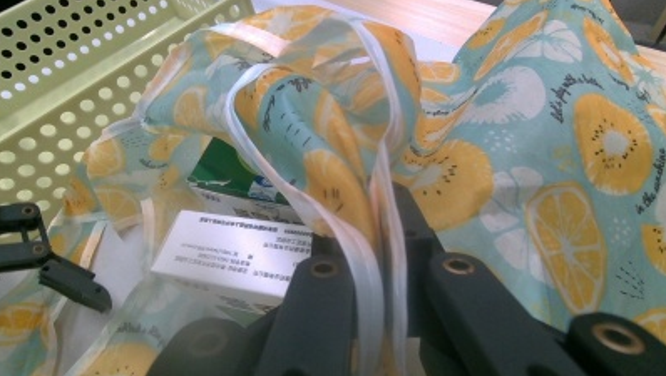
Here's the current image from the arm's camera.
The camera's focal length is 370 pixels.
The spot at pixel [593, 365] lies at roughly 2.0in from the camera.
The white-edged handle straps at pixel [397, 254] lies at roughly 3.1in from the camera.
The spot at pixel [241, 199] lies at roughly 6.1in from the camera.
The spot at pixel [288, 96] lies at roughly 3.7in from the camera.
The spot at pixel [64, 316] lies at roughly 9.0in from the camera.
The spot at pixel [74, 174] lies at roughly 10.5in from the camera.
